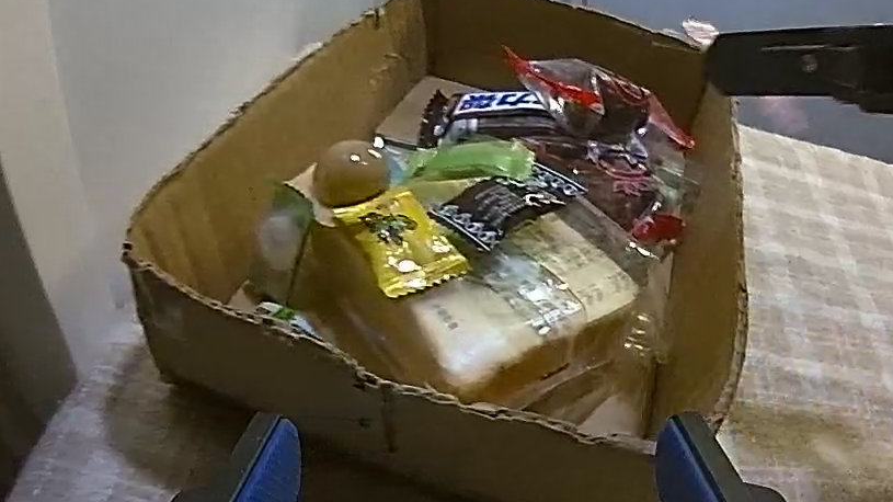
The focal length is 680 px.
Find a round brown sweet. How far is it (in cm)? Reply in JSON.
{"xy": [351, 170], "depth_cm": 22.6}
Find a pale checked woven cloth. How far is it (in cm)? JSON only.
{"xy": [876, 287], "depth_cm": 30.1}
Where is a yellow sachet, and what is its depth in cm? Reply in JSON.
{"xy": [404, 238], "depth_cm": 20.6}
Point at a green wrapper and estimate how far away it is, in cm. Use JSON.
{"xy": [479, 161], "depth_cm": 23.1}
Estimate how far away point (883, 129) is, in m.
0.79
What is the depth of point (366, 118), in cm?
31.5
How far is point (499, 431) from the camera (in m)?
0.15
